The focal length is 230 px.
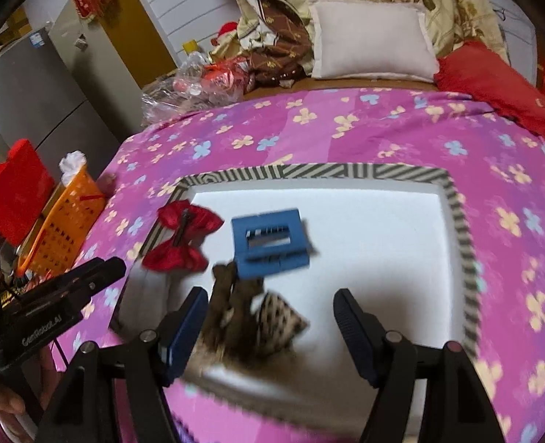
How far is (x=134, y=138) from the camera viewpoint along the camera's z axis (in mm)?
632

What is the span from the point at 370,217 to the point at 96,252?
0.467m

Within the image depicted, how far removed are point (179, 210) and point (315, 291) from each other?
180 mm

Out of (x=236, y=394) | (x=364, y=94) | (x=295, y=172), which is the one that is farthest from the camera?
(x=364, y=94)

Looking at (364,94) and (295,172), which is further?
(364,94)

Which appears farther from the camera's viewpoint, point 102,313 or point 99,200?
point 99,200

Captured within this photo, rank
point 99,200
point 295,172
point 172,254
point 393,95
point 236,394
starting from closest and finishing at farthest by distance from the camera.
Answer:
point 236,394
point 172,254
point 295,172
point 393,95
point 99,200

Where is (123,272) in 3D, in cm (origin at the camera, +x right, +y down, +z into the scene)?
(-12.1, 4.0, 14.9)

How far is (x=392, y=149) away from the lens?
0.846ft

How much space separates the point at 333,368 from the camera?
0.138m

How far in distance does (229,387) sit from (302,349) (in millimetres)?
72

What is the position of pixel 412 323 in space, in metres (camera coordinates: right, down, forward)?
(0.110, 0.078, 0.137)

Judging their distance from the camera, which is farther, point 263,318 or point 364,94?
point 364,94

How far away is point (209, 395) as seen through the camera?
11.9 centimetres

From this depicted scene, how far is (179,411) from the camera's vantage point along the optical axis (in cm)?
14.0

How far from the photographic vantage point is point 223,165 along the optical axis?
13.81 inches

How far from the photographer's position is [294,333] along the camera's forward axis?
0.528 ft

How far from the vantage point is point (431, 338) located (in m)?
0.123

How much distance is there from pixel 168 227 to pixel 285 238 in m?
0.140

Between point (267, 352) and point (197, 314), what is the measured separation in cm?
8.8

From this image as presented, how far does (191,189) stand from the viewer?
0.308 m

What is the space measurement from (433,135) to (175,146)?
52.6 cm

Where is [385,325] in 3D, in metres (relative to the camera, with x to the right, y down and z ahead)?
(0.089, 0.079, 0.145)
